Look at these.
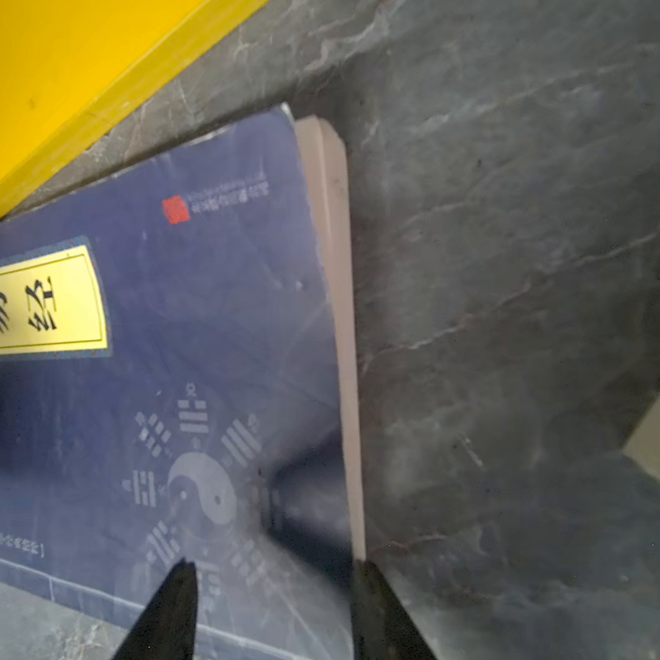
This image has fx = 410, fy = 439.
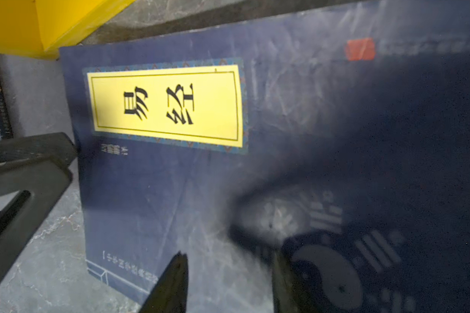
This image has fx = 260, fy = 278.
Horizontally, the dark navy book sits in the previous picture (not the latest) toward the left.
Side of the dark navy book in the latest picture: right.
